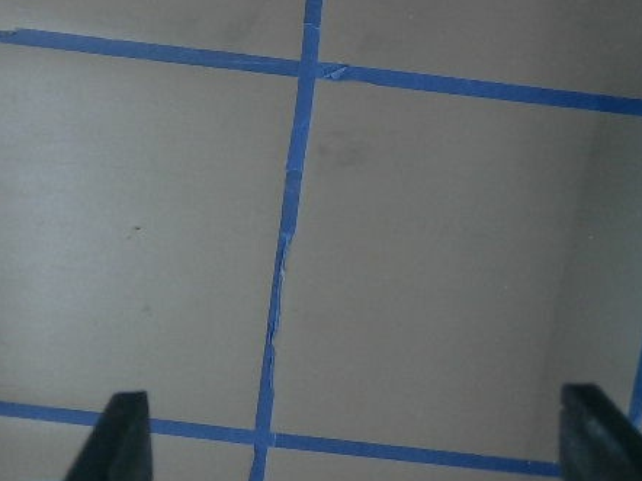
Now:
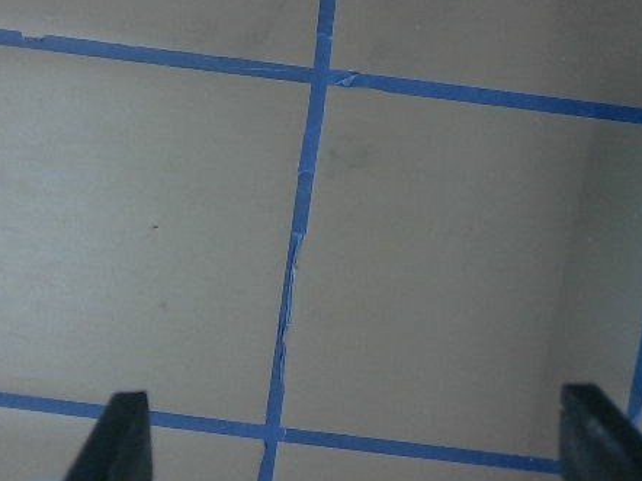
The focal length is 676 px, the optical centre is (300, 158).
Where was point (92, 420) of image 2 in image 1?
[75, 425]
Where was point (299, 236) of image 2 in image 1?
[288, 236]
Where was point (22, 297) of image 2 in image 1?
[1, 301]
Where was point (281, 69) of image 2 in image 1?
[266, 62]
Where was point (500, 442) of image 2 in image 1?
[497, 446]
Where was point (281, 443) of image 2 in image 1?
[271, 449]
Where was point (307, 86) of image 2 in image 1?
[294, 80]
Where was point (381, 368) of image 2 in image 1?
[374, 371]
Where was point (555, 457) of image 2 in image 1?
[554, 459]
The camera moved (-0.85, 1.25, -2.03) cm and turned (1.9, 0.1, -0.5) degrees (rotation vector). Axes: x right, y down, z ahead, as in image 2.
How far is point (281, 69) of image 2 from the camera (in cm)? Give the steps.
In image 1: (266, 62)
Lens distortion: small
With the camera's turn undone = (266, 62) rotated by (-1.9, -0.1, 0.5) degrees = (266, 84)
Parallax in x = 266 - 281 = -15 px
Pixels from centre = 266 - 300 = -34 px
Depth = (focal length × move right - pixels from centre × move ahead) / parallax = (676 × (-0.85) - (-34) × (-2.03)) / (-15) = (-574.6 - 69.02) / (-15) = -643.62 / (-15) = 42.9 cm
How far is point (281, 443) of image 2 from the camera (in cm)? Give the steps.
In image 1: (271, 449)
Lens distortion: small
With the camera's turn undone = (271, 449) rotated by (-1.9, -0.1, 0.5) degrees = (267, 476)
Parallax in y = 476 - 443 = 33 px
Pixels from centre = 476 - 158 = 318 px
Depth = (focal length × move down - pixels from centre × move ahead) / parallax = (676 × 1.25 - 318 × (-2.03)) / 33 = (845 - (-645.54)) / 33 = 1490.54 / 33 = 45.2 cm
